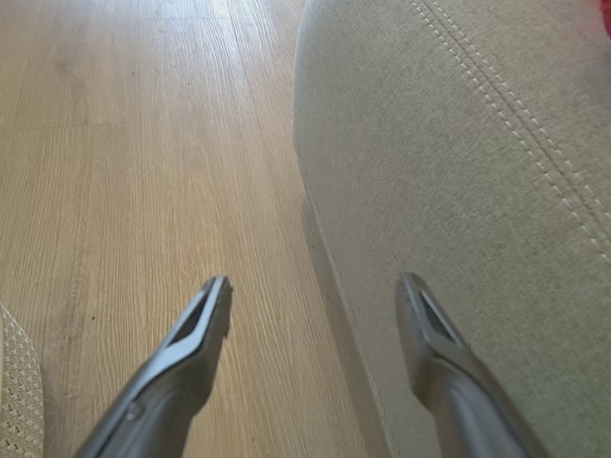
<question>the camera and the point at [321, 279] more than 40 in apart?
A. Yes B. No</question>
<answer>B.</answer>
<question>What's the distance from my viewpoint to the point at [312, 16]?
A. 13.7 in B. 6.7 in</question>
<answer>A.</answer>
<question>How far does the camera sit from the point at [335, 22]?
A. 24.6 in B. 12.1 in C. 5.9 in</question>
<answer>B.</answer>
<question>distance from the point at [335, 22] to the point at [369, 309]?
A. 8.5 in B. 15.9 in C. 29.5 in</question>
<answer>A.</answer>
